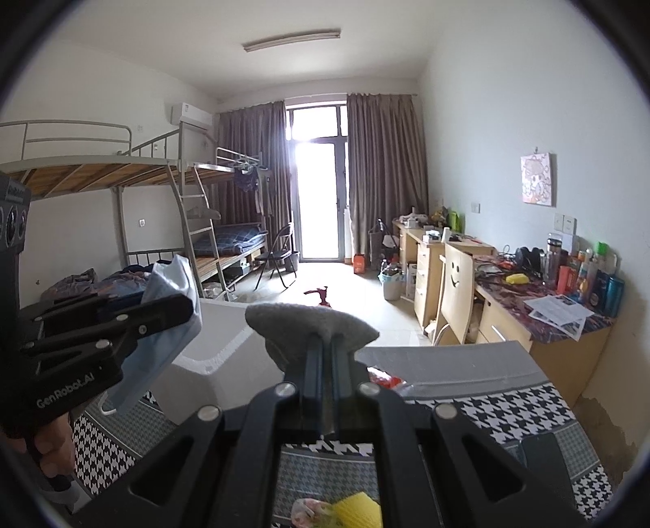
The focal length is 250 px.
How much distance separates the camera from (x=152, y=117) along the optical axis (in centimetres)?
203.6

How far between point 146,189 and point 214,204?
149.6cm

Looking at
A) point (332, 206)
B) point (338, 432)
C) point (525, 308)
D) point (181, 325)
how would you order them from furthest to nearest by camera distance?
point (332, 206), point (525, 308), point (181, 325), point (338, 432)

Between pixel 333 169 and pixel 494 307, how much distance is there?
3413mm

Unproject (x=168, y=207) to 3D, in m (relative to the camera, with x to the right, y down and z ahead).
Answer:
(-2.046, -0.901, 2.692)

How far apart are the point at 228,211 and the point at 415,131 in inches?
127.72

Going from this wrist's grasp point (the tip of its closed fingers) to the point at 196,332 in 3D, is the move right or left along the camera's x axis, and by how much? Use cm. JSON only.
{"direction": "left", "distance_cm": 8.6}

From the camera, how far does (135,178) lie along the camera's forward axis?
164.9 centimetres

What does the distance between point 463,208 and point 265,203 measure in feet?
8.80

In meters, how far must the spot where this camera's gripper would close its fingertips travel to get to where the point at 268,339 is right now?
0.03

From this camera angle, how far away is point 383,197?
11.466 feet

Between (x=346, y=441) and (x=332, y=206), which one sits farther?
(x=332, y=206)

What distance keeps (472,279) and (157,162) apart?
2083 mm

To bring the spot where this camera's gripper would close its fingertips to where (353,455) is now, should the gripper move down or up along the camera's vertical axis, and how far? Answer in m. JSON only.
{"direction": "down", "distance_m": 0.209}

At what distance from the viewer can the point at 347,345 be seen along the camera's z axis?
11.9cm

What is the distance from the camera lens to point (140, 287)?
120.4 centimetres

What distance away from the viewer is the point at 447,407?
6.4 cm

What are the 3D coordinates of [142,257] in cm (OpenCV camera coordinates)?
(-197.1, -20.7, 215.1)

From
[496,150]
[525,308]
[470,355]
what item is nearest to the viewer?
[470,355]

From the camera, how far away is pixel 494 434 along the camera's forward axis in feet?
0.85

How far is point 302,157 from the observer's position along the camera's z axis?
142.79 inches

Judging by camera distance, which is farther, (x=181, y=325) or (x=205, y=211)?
(x=205, y=211)

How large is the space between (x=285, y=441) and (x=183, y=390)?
259 millimetres

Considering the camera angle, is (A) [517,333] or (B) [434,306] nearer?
(A) [517,333]

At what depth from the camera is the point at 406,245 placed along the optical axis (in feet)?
8.33

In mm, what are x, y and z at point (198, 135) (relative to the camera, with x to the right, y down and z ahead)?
(-1975, -2182, 3030)

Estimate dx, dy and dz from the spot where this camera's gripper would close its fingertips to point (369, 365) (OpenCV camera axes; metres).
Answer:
(0.086, 0.144, 0.346)
